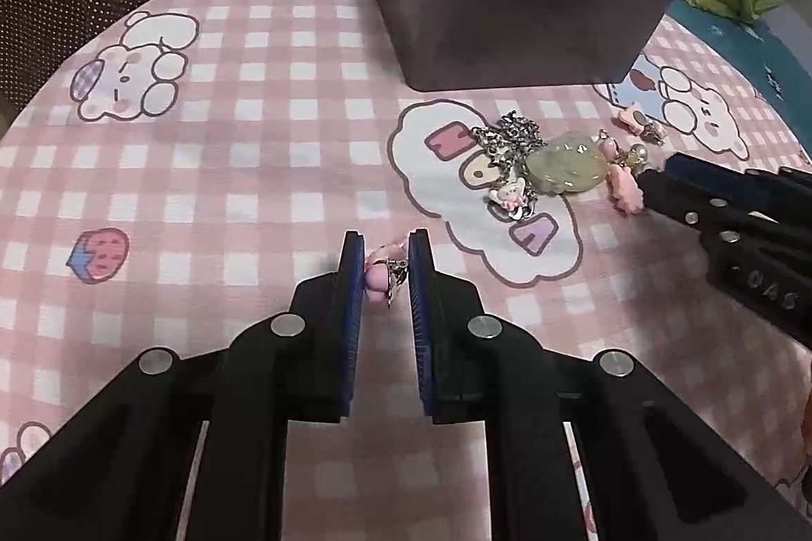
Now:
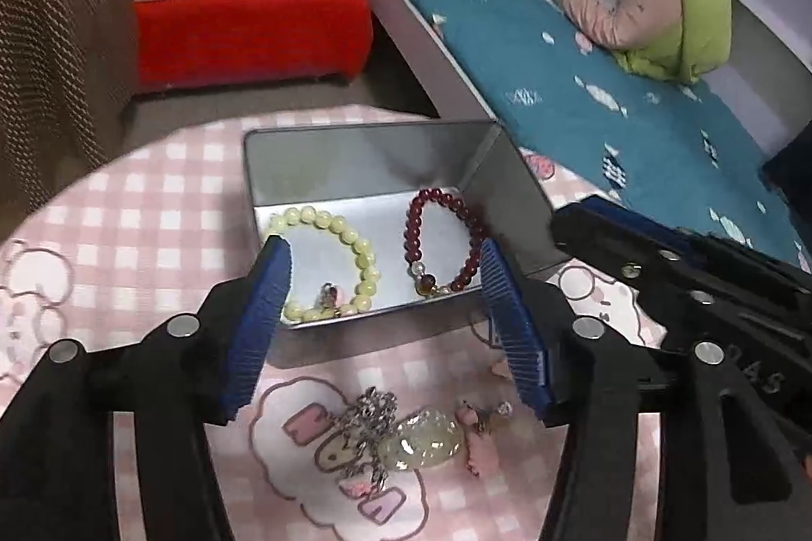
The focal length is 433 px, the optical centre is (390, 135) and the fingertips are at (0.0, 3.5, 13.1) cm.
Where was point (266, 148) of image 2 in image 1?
out of view
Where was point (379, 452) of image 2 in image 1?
[526, 170]
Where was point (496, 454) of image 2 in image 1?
[639, 193]
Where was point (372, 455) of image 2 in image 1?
[520, 173]
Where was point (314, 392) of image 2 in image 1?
[454, 113]
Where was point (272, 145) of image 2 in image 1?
out of view
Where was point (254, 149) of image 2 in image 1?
out of view
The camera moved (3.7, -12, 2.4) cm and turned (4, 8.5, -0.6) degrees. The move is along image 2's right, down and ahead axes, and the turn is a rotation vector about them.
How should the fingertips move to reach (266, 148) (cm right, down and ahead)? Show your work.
In image 1: out of view, so can't triangulate
Estimated depth ≈ 20.0 cm
Right of the camera ≈ -5.9 cm
Down from the camera ≈ 0.6 cm
Offset = (right, down, depth) - fingertips = (-5.9, 0.6, 20.0) - (0.0, 3.5, 13.1) = (-5.9, -2.9, 6.9) cm
Between the fingers? no
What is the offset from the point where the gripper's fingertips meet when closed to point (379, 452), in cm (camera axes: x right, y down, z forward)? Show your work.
In image 1: (526, 170)
Lens distortion: too large to triangulate
Estimated depth ≈ 16.0 cm
Right of the camera ≈ -0.5 cm
Down from the camera ≈ 14.6 cm
Offset = (right, down, depth) - fingertips = (-0.5, 14.6, 16.0) - (0.0, 3.5, 13.1) = (-0.5, 11.1, 2.9) cm
Between the fingers? no
